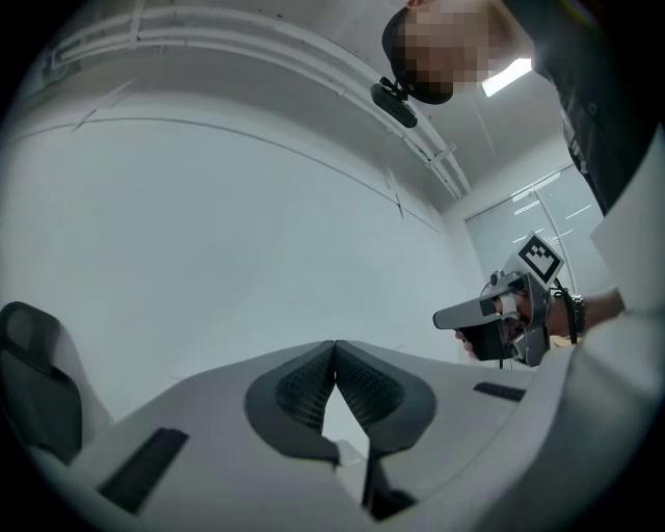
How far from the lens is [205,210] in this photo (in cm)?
45.6

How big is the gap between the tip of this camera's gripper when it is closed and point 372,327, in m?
0.654

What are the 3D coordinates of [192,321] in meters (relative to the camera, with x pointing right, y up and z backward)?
(-0.405, -0.163, -0.349)

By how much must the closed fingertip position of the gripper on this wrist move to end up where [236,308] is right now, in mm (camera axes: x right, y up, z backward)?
(-307, -79, -322)

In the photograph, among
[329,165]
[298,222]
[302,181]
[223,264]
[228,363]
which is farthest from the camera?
[329,165]

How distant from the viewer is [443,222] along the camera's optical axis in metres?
1.981

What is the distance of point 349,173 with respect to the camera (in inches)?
40.20

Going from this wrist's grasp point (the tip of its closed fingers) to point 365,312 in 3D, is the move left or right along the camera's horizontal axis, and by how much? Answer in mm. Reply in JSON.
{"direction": "right", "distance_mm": 141}

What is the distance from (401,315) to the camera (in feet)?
2.748

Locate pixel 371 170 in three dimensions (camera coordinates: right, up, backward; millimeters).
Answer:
(338, 833, -1238)

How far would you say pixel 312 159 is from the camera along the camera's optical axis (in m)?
0.853

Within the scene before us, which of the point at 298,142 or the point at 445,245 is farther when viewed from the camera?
the point at 445,245

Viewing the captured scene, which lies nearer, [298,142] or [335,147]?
[298,142]

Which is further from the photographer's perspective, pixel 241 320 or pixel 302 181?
pixel 302 181

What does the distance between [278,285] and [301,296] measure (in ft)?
0.306

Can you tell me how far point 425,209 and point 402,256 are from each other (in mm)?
1093

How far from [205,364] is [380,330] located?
0.711 m

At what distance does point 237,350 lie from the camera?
0.392 meters

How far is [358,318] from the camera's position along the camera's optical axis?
67.0cm

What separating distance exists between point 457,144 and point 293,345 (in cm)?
244.9

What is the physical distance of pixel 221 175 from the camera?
0.520 metres

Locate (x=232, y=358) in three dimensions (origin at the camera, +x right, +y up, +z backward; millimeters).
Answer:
(-297, -277, -375)

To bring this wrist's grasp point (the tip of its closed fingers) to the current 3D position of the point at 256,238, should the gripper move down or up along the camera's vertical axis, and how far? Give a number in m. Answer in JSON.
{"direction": "up", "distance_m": 0.152}

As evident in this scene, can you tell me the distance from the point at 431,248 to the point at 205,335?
5.698 feet

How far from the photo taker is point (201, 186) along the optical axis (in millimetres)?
462

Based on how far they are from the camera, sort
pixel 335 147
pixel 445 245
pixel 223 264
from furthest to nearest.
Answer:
pixel 445 245 > pixel 335 147 > pixel 223 264

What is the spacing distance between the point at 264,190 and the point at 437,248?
1692 millimetres
